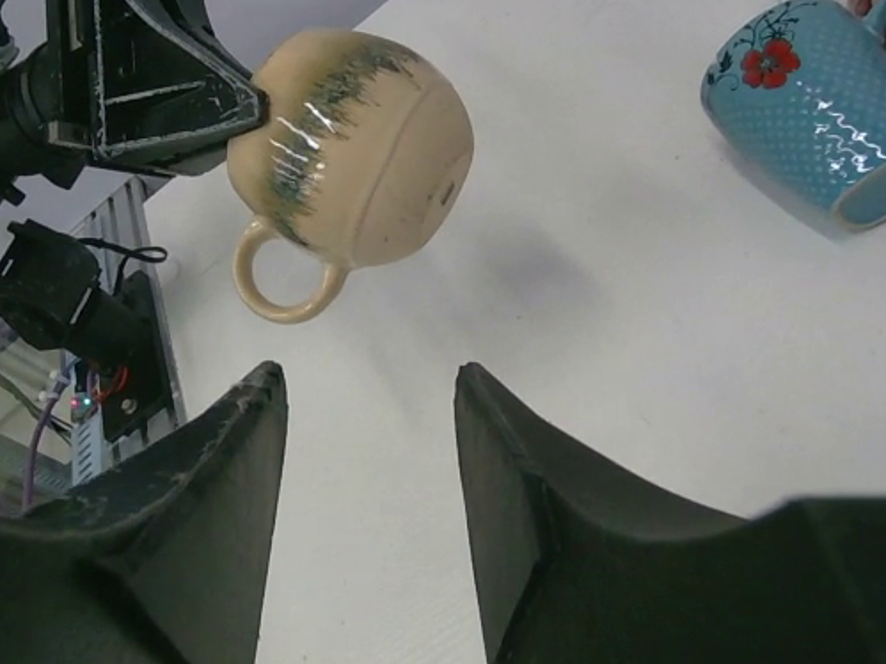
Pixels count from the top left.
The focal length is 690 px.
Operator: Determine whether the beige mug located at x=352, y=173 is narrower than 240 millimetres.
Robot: yes
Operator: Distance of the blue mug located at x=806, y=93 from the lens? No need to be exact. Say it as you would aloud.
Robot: three hundred thirty millimetres
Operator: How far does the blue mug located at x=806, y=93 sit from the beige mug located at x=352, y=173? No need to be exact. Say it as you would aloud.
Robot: two hundred thirty-two millimetres
